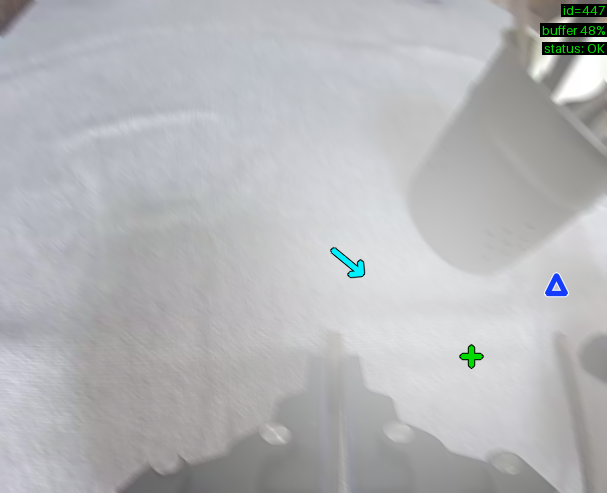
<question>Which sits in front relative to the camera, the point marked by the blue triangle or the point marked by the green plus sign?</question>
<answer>The point marked by the green plus sign.</answer>
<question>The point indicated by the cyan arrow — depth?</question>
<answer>6.0 in.</answer>
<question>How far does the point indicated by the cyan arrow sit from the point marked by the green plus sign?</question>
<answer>2.5 in.</answer>
